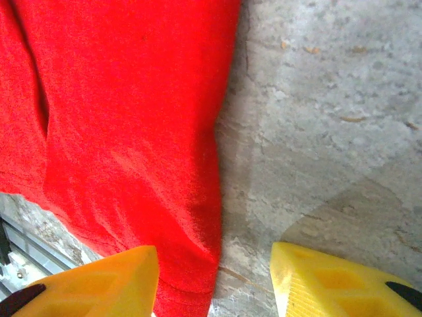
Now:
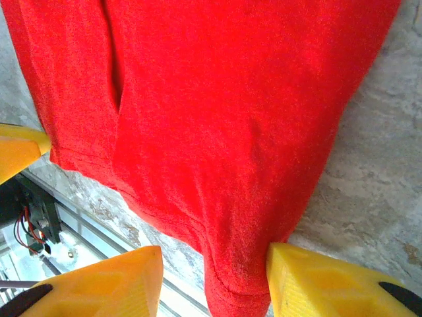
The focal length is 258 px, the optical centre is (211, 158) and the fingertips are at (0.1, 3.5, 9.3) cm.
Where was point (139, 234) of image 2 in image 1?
[82, 255]
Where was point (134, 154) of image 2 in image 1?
[64, 179]
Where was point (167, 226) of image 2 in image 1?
[99, 247]
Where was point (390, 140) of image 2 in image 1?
[249, 164]
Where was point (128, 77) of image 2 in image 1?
[51, 108]
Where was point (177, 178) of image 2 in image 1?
[101, 202]
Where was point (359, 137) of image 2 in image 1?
[229, 161]
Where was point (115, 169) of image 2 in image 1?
[46, 194]
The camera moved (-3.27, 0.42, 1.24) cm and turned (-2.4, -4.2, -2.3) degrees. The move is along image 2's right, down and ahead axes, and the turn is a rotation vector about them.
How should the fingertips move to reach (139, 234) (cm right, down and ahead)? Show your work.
In image 1: (82, 255)
Lens distortion: small
Without the rotation = (82, 255) rotated by (2.4, 4.2, 2.3) degrees = (103, 235)
Parallax in x = 103 - 139 = -36 px
Pixels from centre = 103 - 211 = -108 px
Depth = (focal length * move right - pixels from centre * move ahead) / parallax = (258 * (-3.27) - (-108) * 1.24) / (-36) = (-843.66 - (-133.92)) / (-36) = -709.74 / (-36) = 19.7 cm
Right of the camera = (x - centre x) * depth / focal length = (139 - 211) * 19.7 / 258 = -5.5 cm
Down from the camera = (y - centre y) * depth / focal length = (234 - 158) * 19.7 / 258 = 5.8 cm
From the fingertips = (right, down, depth) - fingertips = (-5.5, 5.8, 19.7) - (0.1, 3.5, 9.3) = (-5.6, 2.3, 10.4) cm
Between the fingers? no
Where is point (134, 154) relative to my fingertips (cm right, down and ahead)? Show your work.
In image 1: (64, 179)
Lens distortion: small
Without the rotation = (64, 179) rotated by (2.4, 4.2, 2.3) degrees = (88, 162)
Parallax in x = 88 - 134 = -46 px
Pixels from centre = 88 - 211 = -123 px
Depth = (focal length * move right - pixels from centre * move ahead) / parallax = (258 * (-3.27) - (-123) * 1.24) / (-46) = (-843.66 - (-152.52)) / (-46) = -691.14 / (-46) = 15.0 cm
Right of the camera = (x - centre x) * depth / focal length = (134 - 211) * 15.0 / 258 = -4.5 cm
Down from the camera = (y - centre y) * depth / focal length = (154 - 158) * 15.0 / 258 = -0.2 cm
From the fingertips = (right, down, depth) - fingertips = (-4.5, -0.2, 15.0) - (0.1, 3.5, 9.3) = (-4.6, -3.7, 5.7) cm
Between the fingers? no
